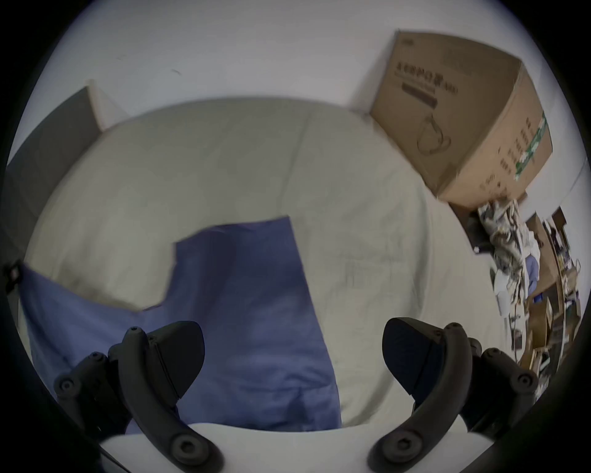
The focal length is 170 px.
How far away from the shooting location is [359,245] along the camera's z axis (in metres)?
0.23

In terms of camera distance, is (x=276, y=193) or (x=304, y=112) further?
(x=304, y=112)

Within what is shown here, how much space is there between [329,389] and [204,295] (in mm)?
164

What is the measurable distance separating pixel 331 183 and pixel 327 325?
0.22 metres

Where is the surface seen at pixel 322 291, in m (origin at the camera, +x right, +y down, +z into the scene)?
(0.030, 0.060, 0.187)

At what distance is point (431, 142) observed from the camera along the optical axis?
0.34m

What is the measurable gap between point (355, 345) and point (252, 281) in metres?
0.13

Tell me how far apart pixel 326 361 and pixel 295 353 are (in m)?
0.03

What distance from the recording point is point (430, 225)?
281mm

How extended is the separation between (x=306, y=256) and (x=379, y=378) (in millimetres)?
173

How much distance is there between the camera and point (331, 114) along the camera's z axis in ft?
1.59

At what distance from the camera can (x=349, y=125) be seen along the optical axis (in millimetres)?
453

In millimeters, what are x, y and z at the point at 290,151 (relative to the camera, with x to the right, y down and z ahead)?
(-10, -166, 315)

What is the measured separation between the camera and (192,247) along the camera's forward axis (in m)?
0.19

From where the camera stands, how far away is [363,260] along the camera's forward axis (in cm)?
21.6

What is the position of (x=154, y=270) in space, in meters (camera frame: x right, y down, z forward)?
(-0.169, 0.040, 0.164)

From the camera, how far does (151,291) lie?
0.496 feet

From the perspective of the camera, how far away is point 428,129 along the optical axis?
0.34 m

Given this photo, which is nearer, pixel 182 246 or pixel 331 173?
pixel 182 246

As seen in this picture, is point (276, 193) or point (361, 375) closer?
point (361, 375)

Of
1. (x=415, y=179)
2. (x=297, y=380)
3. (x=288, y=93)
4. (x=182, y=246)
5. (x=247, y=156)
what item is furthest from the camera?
(x=288, y=93)

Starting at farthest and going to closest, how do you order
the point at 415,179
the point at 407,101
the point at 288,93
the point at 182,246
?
the point at 288,93, the point at 407,101, the point at 415,179, the point at 182,246

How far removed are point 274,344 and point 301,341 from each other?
0.03m
